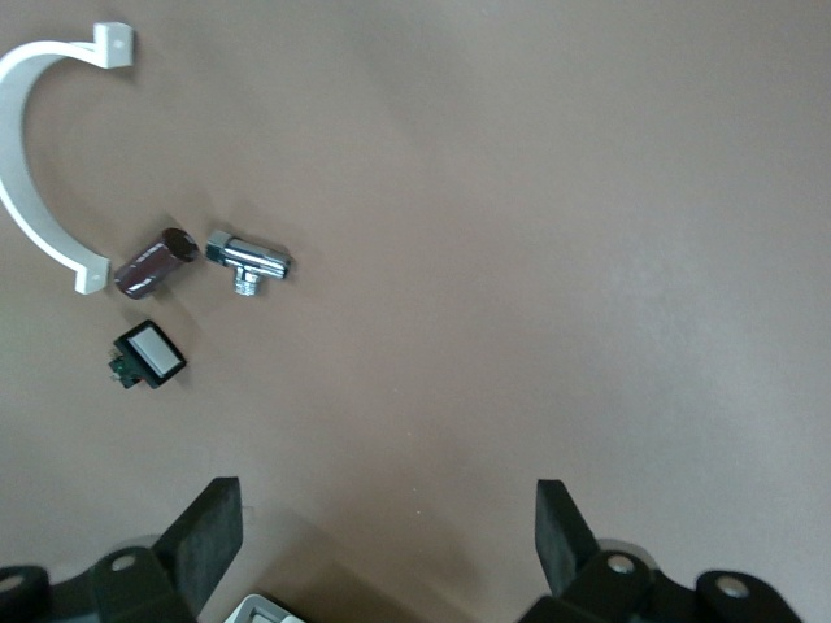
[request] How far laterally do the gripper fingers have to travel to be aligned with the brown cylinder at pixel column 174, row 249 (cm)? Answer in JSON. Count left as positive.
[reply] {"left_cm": 16.9}
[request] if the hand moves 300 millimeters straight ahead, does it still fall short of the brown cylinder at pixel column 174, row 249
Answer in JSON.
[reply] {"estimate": false}
